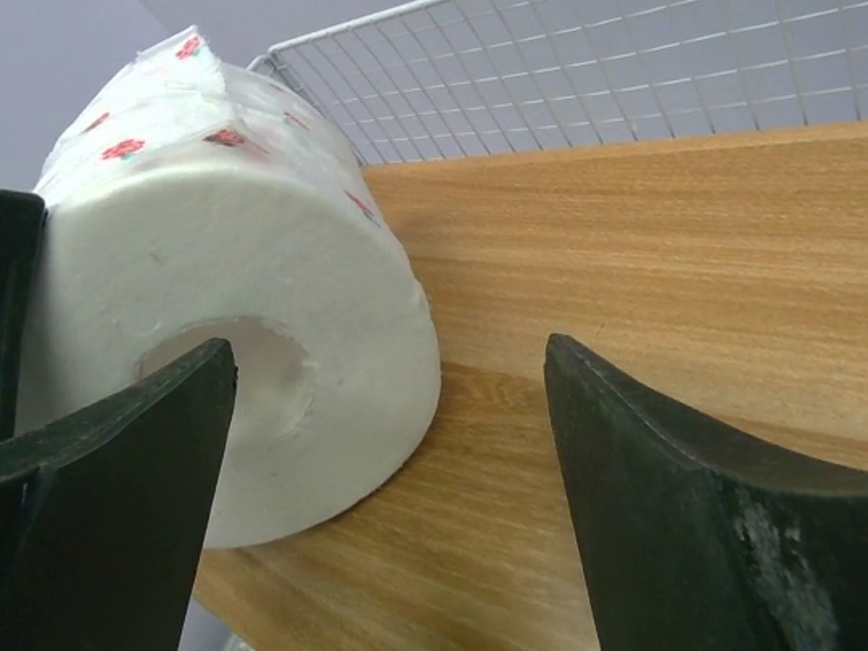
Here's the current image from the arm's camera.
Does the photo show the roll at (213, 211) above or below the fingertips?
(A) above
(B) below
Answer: A
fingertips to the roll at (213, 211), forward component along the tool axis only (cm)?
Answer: 1.1 cm
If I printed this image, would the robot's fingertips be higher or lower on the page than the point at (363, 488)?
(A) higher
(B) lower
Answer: A
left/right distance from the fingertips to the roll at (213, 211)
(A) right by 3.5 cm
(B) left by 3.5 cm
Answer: B
